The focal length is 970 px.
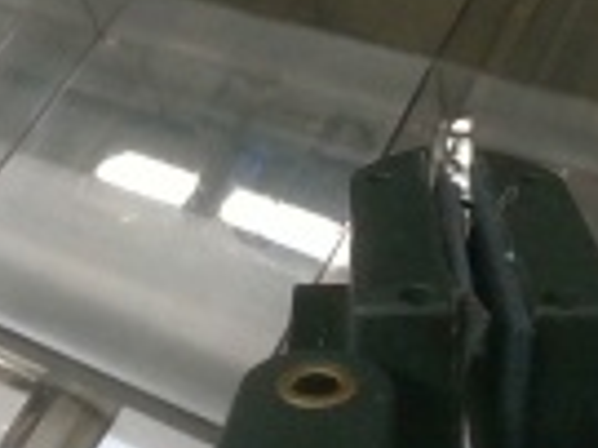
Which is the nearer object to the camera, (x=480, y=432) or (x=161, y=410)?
(x=480, y=432)

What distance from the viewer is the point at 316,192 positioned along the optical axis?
9.52 inches

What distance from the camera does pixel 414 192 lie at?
0.325ft

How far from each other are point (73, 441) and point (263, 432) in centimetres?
6.3

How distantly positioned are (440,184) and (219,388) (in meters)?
0.124

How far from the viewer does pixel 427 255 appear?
86mm

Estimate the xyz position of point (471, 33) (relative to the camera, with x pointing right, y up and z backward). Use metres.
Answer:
(0.027, 0.030, -0.149)

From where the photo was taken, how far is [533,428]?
7.8 centimetres

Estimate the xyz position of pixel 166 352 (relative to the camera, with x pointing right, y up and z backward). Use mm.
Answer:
(-30, -30, -227)

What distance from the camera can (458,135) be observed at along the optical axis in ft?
0.379

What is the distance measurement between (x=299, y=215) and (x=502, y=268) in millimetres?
157

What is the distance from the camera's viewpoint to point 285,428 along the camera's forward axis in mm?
68

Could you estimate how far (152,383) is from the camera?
223mm

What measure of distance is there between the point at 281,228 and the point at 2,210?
0.078 meters

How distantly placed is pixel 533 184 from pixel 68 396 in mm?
64

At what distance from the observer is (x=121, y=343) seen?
0.231 metres

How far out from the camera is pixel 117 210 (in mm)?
253

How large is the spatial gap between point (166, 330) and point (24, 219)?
2.19 inches

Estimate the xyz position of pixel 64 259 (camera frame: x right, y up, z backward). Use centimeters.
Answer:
(-5.9, -0.9, -24.8)
